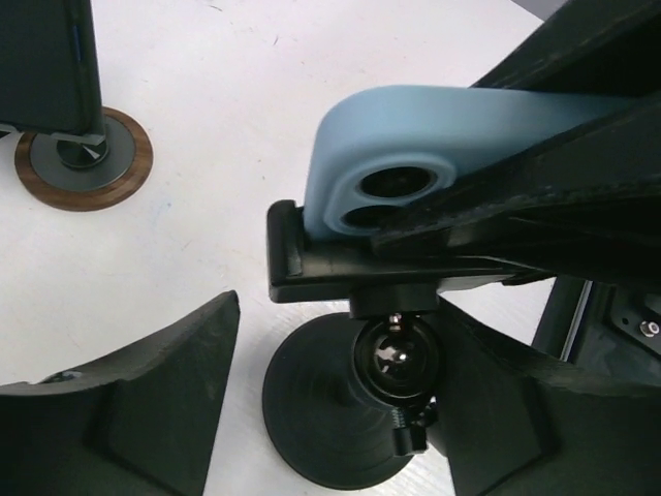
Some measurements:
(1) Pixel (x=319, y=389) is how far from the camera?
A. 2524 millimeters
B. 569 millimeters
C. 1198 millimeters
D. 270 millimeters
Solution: D
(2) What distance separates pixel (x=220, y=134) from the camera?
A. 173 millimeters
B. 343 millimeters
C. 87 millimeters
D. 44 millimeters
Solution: B
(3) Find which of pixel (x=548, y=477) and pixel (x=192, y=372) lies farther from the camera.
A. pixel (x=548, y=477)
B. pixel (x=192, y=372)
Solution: B
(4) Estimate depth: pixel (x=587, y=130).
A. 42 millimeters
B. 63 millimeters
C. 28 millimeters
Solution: B
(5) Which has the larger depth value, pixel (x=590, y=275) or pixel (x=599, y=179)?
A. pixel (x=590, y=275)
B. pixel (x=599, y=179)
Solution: A
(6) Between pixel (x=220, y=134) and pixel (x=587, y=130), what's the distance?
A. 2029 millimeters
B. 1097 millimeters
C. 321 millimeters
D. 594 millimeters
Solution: C
